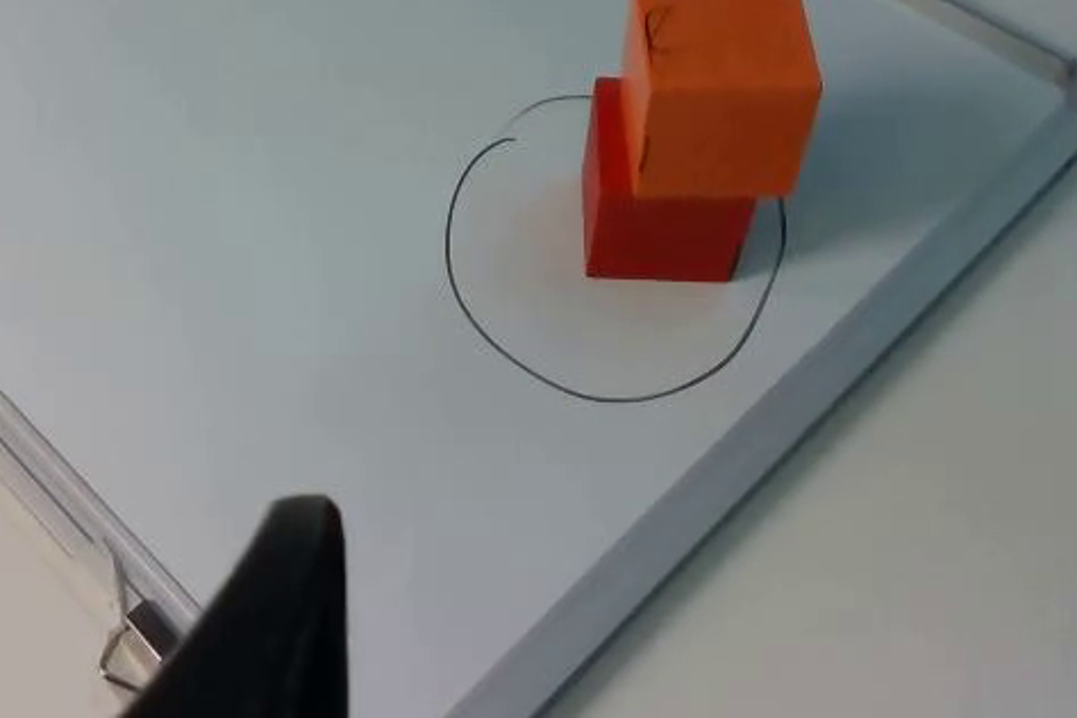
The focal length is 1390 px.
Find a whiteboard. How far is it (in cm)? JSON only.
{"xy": [119, 3], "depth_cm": 58.6}
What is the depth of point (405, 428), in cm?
44.7
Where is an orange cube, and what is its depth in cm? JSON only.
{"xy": [721, 69], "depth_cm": 40.5}
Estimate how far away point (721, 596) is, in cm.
41.2
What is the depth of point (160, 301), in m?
0.484
